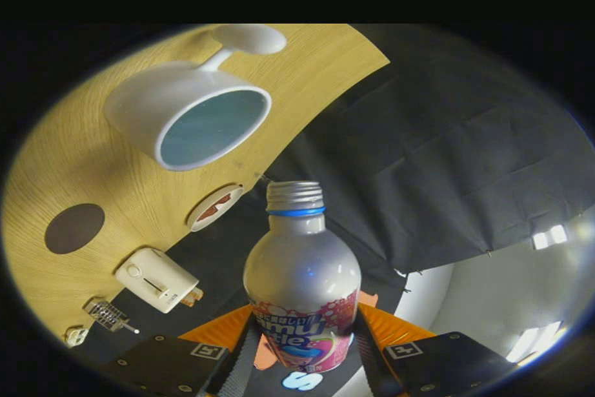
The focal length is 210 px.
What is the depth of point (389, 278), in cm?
118.2
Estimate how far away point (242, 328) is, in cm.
10.5
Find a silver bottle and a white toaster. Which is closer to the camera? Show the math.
Silver bottle: at (302, 274), depth ≈ 9.4 cm
White toaster: at (157, 279), depth ≈ 38.7 cm
Compare the depths: 9.4 < 38.7
Closer: silver bottle
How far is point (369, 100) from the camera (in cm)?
56.3
